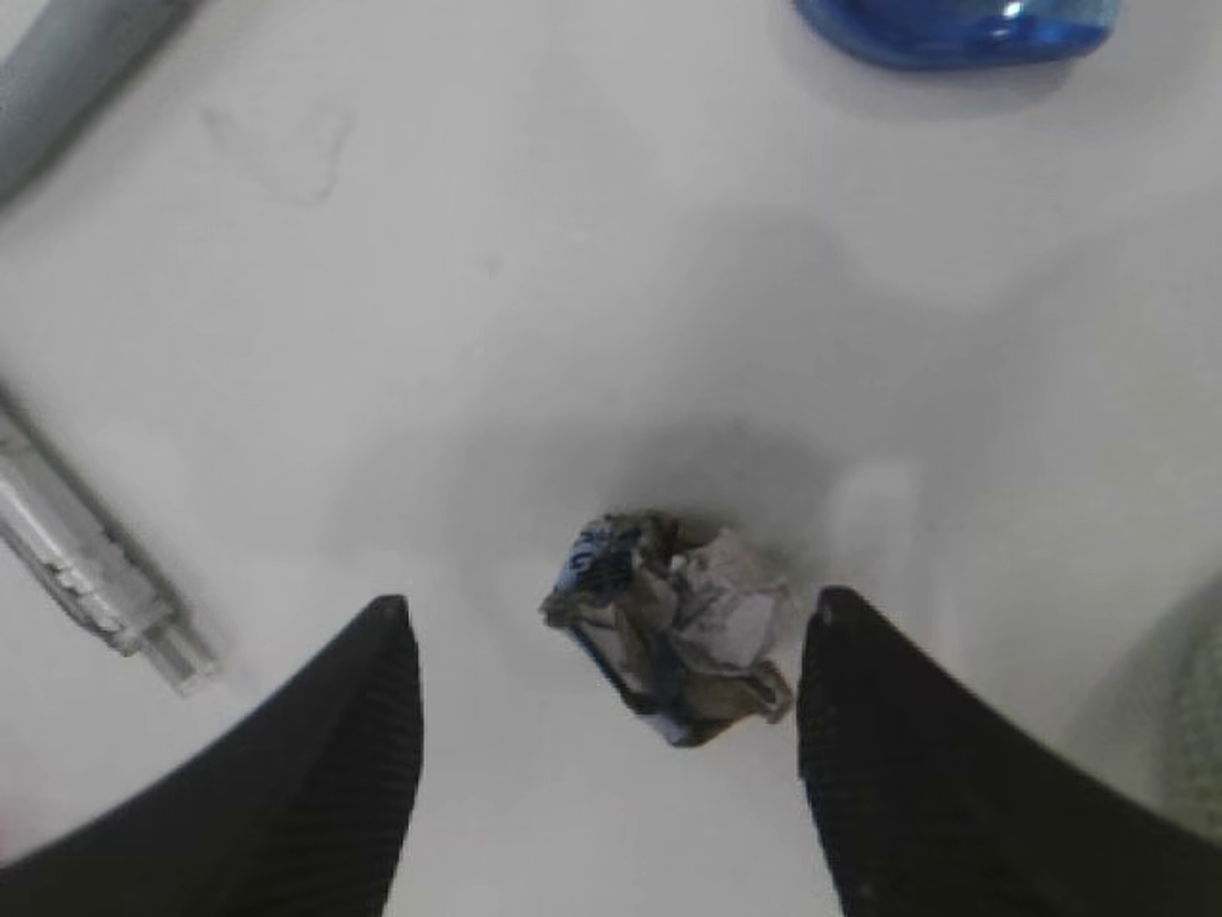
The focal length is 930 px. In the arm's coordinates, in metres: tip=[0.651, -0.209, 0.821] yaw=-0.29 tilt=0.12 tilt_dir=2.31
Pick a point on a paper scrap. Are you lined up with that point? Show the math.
Paper scrap: pixel (673, 619)
Spot straight below the gripper: (609, 588)
Error right in the picture ~ 0.009 m
Error up in the picture ~ -0.005 m
Picture right, in the arm's axes = (cos(yaw), sin(yaw)) = (cos(-0.29), sin(-0.29)) = (0.958, -0.286)
Picture up, in the arm's axes = (-sin(yaw), cos(yaw)) = (0.286, 0.958)
Move = error right * picture right + error up * picture up = 0.009 * (0.958, -0.286) + (-0.005) * (0.286, 0.958) = (0.007, -0.007) m
Target = tip + move = (0.651, -0.209) + (0.007, -0.007) = (0.658, -0.216) m
Length of the move = sqrt(0.007**2 + (-0.007)**2) = 0.010 m
Lined up (within 0.02 m)? 0.010 < 0.02, so yes
